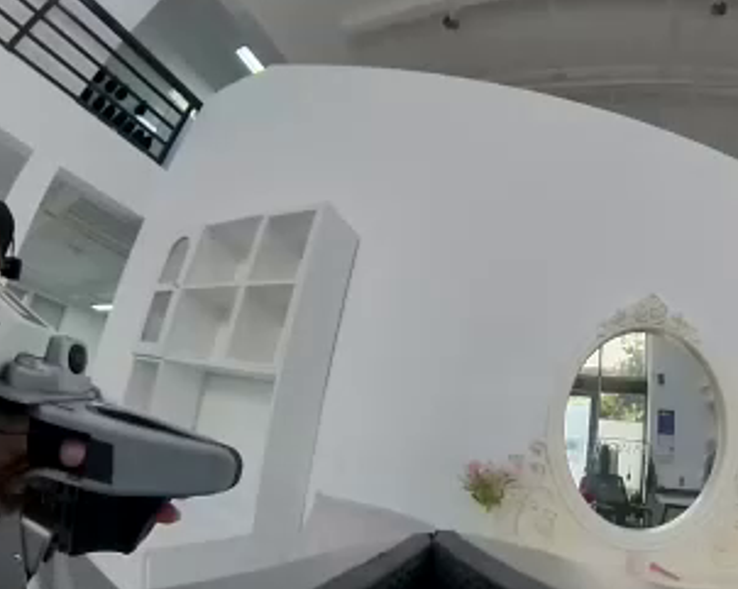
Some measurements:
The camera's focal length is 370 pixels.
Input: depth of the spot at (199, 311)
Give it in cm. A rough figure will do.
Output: 165
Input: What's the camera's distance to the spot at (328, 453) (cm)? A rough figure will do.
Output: 125
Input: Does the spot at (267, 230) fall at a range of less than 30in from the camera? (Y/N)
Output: N
